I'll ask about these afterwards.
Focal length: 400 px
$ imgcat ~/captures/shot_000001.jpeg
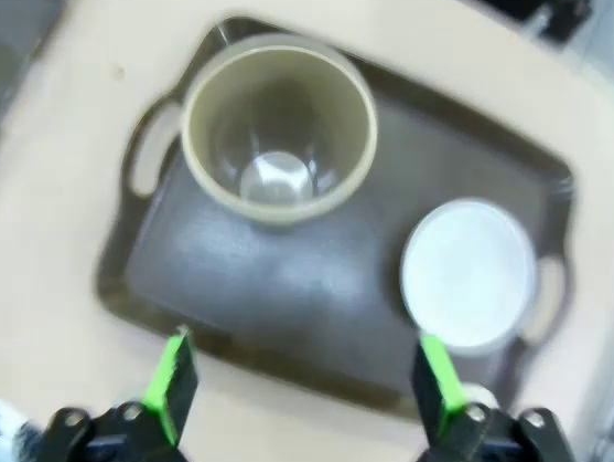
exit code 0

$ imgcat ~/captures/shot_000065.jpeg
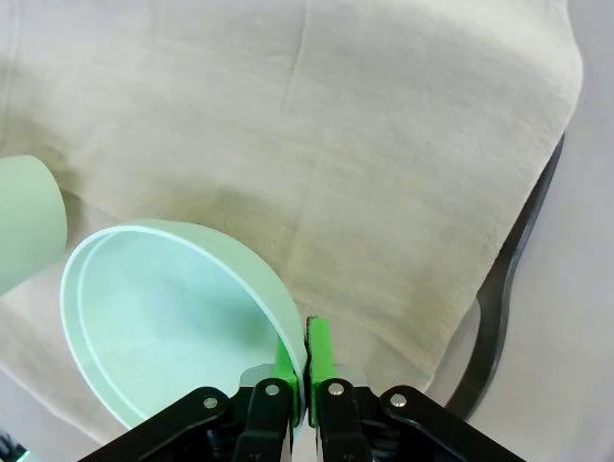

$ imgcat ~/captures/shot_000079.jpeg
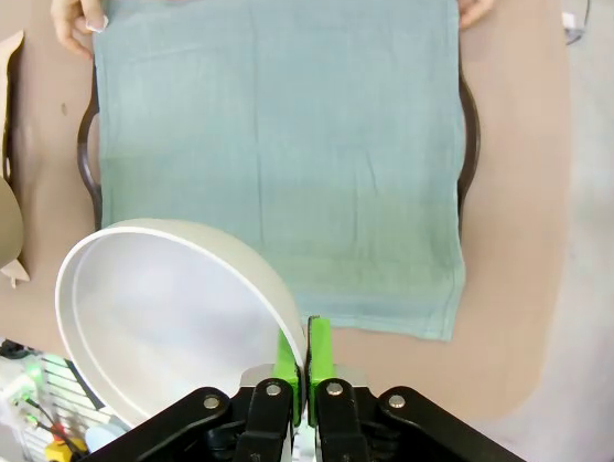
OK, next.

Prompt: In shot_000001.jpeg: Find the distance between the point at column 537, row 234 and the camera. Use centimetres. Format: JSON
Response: {"estimate_cm": 35.7}

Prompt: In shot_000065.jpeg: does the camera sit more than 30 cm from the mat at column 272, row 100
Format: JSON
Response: {"estimate": false}

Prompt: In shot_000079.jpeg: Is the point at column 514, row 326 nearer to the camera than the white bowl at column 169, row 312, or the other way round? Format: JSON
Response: {"estimate": "white bowl at column 169, row 312"}

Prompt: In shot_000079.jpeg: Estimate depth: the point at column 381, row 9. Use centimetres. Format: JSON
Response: {"estimate_cm": 33.8}

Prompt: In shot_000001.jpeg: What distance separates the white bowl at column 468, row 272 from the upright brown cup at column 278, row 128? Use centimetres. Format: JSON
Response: {"estimate_cm": 20.2}

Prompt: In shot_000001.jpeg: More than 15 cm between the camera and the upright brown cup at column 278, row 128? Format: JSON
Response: {"estimate": true}

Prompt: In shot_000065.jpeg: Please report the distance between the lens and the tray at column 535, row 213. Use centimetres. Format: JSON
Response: {"estimate_cm": 14.3}

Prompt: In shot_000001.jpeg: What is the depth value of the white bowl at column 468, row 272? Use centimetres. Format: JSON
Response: {"estimate_cm": 33.1}

